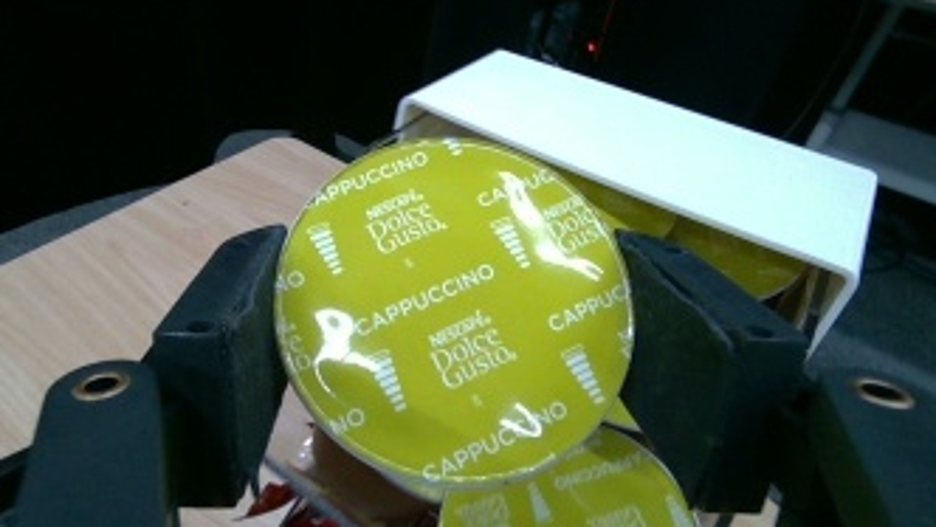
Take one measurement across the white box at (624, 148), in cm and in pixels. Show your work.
Physical size ≈ 13.7 cm
Opposite edges: (467, 66), (859, 271)
Size in pixels = sqrt((859 - 467)^2 + (271 - 66)^2) = 442 px
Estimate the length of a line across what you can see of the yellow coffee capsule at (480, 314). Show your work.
Physical size ≈ 4.8 cm
Opposite edges: (277, 314), (630, 314)
Size in pixels = 630 - 277 = 353 px
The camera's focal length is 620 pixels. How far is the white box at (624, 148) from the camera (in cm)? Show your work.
Distance = focal length * physical size / size in pixels = 620 * 13.7 / 442 = 19.2 cm
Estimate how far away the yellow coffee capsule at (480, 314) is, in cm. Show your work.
Distance = focal length * physical size / size in pixels = 620 * 4.8 / 353 = 8.4 cm
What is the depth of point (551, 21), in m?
1.72
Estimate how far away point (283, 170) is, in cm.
60.6
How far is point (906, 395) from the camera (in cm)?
6.3
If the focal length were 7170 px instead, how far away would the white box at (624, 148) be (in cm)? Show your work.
Distance = focal length * physical size / size in pixels = 7170 * 13.7 / 442 = 222.2 cm
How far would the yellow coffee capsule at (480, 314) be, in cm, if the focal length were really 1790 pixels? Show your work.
Distance = focal length * physical size / size in pixels = 1790 * 4.8 / 353 = 24.3 cm
